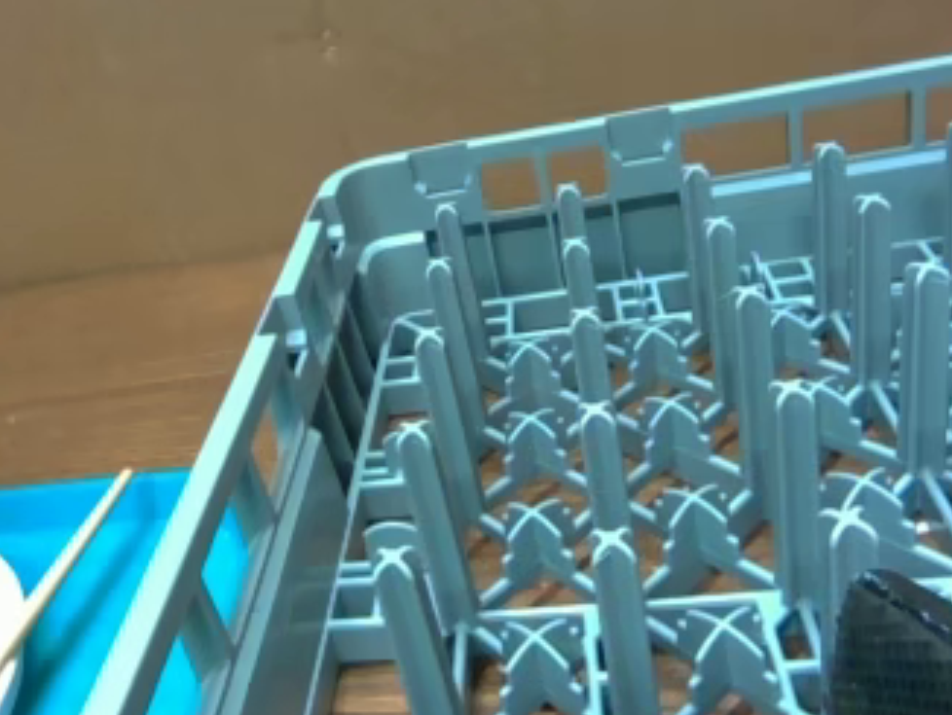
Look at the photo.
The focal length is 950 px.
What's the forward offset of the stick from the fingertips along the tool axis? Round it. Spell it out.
Twenty-two centimetres
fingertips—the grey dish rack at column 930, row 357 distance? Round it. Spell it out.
Twenty-seven centimetres
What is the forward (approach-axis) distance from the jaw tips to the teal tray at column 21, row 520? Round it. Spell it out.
Twenty-seven centimetres
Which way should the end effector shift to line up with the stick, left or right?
Left
